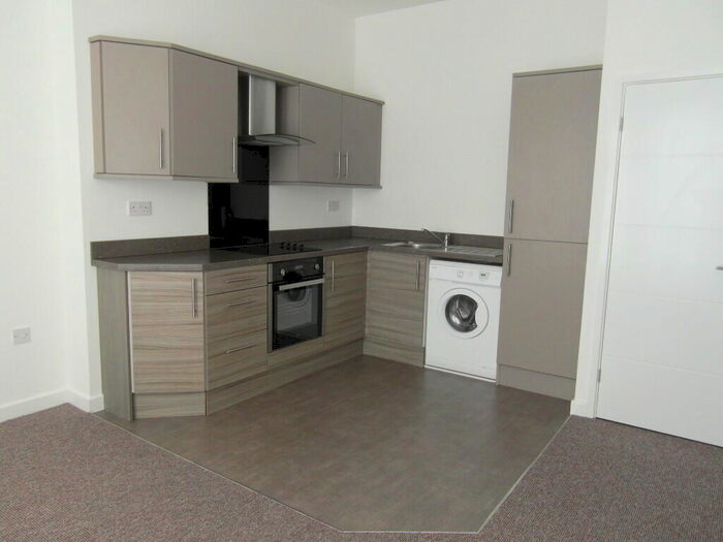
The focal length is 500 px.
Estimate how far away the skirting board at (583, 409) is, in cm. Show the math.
Edge pixels: (570, 406), (594, 409)
True size ≈ 15.2 cm
Size in pixels = sqrt((594 - 570)^2 + (409 - 406)^2) = 24 px
Depth = focal length * true size / size in pixels = 500 * 15.2 / 24 = 316.7 cm
